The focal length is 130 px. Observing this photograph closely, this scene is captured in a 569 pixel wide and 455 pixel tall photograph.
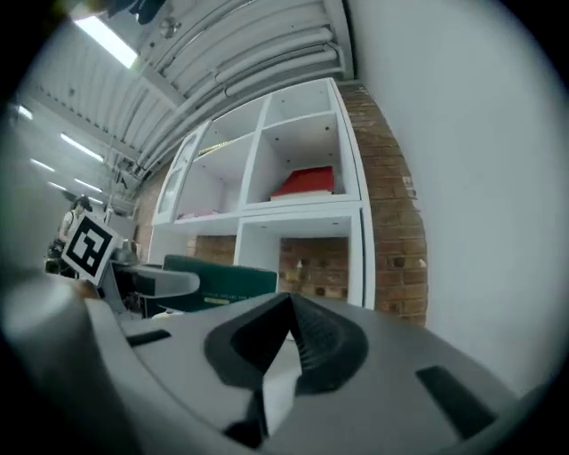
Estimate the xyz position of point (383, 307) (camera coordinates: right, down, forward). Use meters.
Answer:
(0.369, 0.308, 0.401)

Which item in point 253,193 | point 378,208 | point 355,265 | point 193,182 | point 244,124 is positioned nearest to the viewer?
point 355,265

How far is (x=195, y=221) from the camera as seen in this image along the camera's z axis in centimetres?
42.4

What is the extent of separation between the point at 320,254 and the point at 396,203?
39.5 centimetres

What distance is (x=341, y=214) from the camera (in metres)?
0.243

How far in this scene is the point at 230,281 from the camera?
16.5cm

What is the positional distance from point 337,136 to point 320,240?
40.6 cm

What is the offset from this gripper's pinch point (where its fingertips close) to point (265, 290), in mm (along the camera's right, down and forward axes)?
(-24, 39, 76)

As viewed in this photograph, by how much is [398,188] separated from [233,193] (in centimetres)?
83.6

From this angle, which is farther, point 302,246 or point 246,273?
point 302,246

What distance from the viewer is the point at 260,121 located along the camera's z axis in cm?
43.2

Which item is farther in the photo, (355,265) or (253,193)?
(253,193)

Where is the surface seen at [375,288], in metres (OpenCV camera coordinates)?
(0.339, 0.237, 0.432)

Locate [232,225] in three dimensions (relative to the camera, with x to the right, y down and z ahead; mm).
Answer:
(-185, -4, 437)

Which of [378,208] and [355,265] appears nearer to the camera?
[355,265]

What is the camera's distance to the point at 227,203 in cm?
72.1

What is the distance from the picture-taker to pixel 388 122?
1.842ft

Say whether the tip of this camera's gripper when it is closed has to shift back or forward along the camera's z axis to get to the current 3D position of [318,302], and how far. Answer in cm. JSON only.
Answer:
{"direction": "back", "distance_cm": 2.1}

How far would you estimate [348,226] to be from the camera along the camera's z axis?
0.299m

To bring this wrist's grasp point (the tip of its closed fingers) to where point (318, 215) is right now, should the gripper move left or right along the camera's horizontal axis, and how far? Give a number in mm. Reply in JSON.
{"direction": "right", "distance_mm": 70}

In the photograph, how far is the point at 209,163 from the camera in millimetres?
575

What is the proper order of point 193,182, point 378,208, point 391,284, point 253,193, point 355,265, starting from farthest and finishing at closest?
point 193,182, point 378,208, point 391,284, point 253,193, point 355,265

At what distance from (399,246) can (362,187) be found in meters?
0.383

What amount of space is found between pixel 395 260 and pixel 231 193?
860 millimetres

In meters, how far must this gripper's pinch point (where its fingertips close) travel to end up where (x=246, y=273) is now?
0.087

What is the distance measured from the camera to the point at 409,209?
450mm

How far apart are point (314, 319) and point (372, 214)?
562 millimetres
